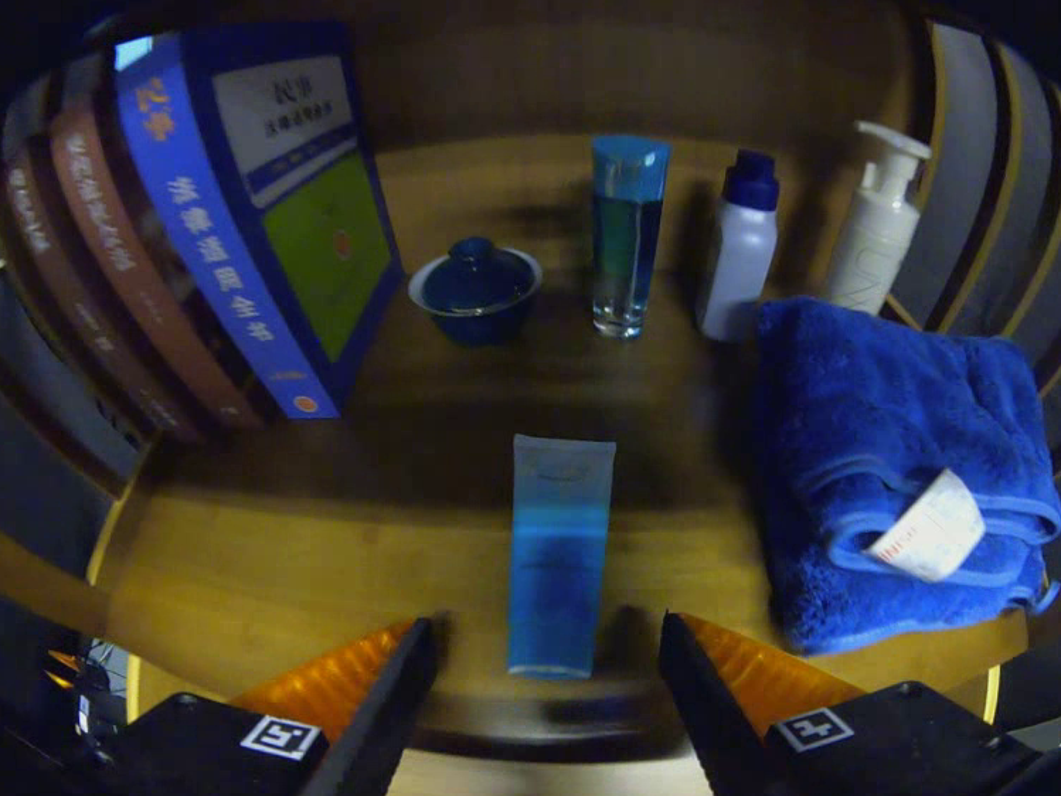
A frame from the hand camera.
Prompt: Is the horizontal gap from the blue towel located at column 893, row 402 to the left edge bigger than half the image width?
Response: Yes

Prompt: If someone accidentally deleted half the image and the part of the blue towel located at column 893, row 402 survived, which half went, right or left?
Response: Left

